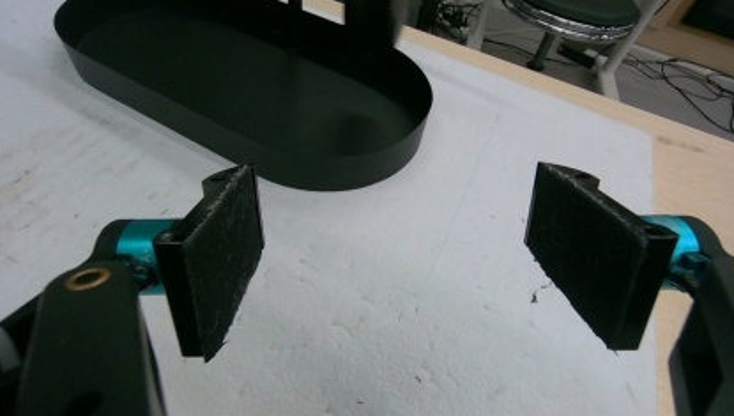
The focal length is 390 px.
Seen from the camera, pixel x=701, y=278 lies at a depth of 3 inches.
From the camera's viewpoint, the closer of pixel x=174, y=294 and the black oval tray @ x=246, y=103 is pixel x=174, y=294.
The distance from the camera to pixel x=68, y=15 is 11 inches.
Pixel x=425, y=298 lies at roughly 8 inches from the camera.
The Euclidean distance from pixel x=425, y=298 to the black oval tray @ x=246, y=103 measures 8 inches.
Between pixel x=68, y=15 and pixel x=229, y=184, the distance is 12 inches.
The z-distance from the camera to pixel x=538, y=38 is 77 inches.
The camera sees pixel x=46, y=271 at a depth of 7 inches.
